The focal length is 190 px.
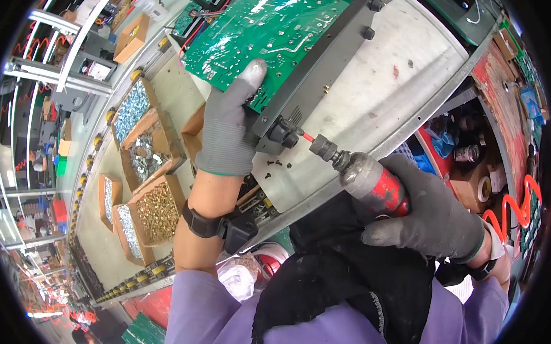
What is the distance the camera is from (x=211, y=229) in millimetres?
222

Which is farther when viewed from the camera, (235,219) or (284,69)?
(235,219)

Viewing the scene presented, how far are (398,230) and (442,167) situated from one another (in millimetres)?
823

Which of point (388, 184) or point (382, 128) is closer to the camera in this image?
point (388, 184)

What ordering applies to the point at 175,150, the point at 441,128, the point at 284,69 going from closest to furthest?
the point at 284,69, the point at 175,150, the point at 441,128

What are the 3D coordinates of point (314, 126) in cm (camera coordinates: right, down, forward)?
(6.1, -7.1, 27.8)

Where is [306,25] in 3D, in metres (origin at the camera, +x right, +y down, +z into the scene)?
(0.039, -0.178, 0.172)

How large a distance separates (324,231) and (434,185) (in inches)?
8.94

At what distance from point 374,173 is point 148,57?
2.219 feet

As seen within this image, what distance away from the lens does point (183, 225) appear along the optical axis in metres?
0.229

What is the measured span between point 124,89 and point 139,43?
0.547 ft

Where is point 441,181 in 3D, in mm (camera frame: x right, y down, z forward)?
(151, 10, 119)

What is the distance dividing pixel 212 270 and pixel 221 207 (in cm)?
13.9

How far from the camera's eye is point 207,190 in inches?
7.78

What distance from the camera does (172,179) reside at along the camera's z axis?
41.6cm

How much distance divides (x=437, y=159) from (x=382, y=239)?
809 millimetres

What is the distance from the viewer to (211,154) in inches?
7.04

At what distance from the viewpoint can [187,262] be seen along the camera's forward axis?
9.12 inches

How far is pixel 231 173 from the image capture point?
0.199m

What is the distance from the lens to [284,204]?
0.970 feet

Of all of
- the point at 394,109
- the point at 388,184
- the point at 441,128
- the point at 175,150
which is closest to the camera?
the point at 388,184

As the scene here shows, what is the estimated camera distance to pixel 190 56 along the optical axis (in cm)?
20.4
